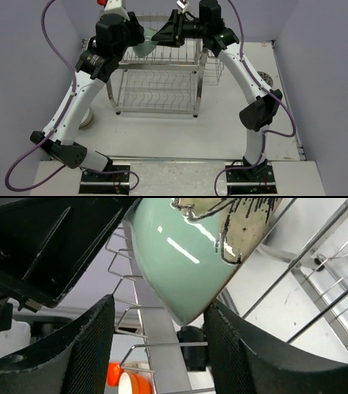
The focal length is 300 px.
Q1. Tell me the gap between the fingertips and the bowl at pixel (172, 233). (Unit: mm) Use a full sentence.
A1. The gap between the jaw tips and the bowl at pixel (172, 233) is about 44 millimeters.

